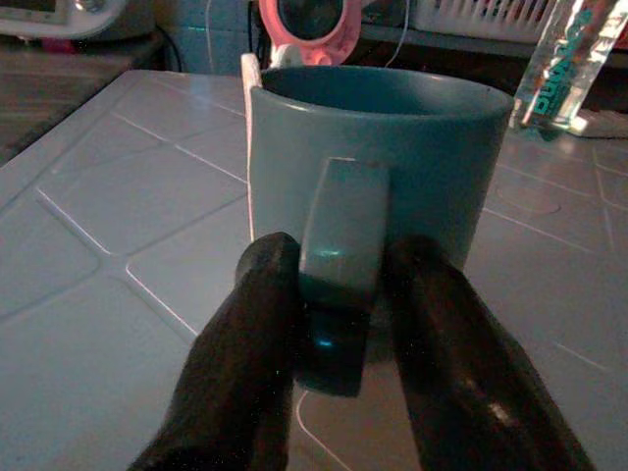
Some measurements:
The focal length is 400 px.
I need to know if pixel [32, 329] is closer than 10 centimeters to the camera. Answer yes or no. No.
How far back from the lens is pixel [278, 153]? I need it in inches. I'd say 4.2 inches.
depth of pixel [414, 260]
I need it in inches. Maybe 3.0 inches.
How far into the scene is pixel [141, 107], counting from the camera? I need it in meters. Looks like 0.390 meters.
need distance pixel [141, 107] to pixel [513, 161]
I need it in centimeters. Somewhere around 36.0 centimeters.
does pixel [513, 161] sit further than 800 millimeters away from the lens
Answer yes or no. No.
